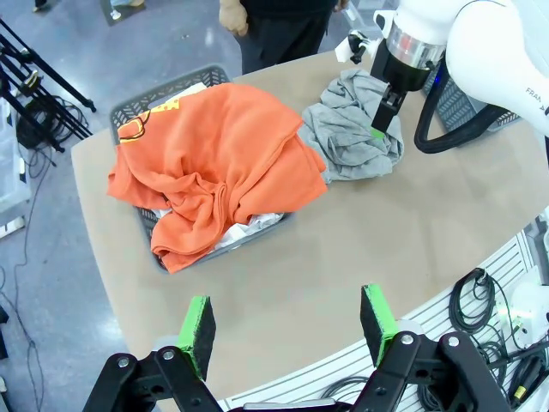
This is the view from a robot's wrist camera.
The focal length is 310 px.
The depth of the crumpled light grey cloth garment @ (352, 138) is 583 mm.
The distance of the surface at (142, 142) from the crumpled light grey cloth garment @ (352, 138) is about 382 mm.
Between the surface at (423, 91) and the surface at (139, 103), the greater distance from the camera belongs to the surface at (423, 91).
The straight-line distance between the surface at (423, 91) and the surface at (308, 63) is 289 mm.
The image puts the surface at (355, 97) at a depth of 621 mm.
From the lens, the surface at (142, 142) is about 422 mm away.
